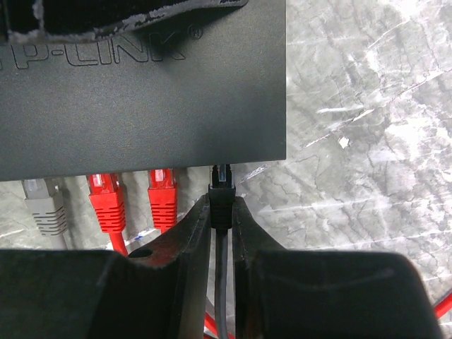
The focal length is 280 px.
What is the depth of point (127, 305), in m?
0.042
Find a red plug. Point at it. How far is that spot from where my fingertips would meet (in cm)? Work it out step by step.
Where the fingertips would meet: at (221, 202), depth: about 14.9 cm
Red plug: at (106, 197), depth: about 13.1 cm
Forward = object depth - fingertip depth = 13.1 - 14.9 = -1.8 cm
Right of the fingertips: about -5.4 cm
Down from the fingertips: about -0.5 cm
Straight-line distance = sqrt(forward^2 + right^2 + down^2) = sqrt((-1.8)^2 + (-5.4)^2 + (-0.5)^2) = 5.7 cm
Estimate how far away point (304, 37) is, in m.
0.133
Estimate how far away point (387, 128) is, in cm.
14.9
